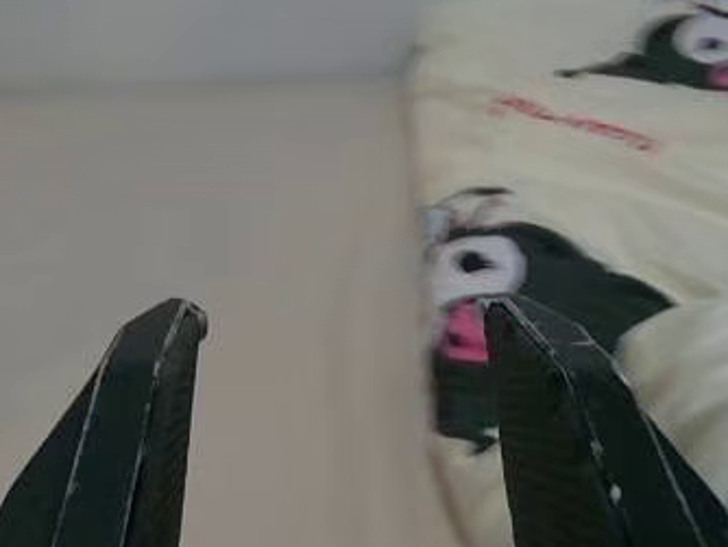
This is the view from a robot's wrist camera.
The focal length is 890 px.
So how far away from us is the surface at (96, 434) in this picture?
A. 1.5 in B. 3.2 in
B. 3.2 in
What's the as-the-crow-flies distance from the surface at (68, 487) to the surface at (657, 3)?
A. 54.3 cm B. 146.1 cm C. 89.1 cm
C. 89.1 cm
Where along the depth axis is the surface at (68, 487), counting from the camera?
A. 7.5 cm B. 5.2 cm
A. 7.5 cm
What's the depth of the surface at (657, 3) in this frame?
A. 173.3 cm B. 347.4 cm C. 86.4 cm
C. 86.4 cm
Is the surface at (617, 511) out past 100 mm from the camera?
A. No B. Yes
A. No
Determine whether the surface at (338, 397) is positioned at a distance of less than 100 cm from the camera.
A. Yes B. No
A. Yes
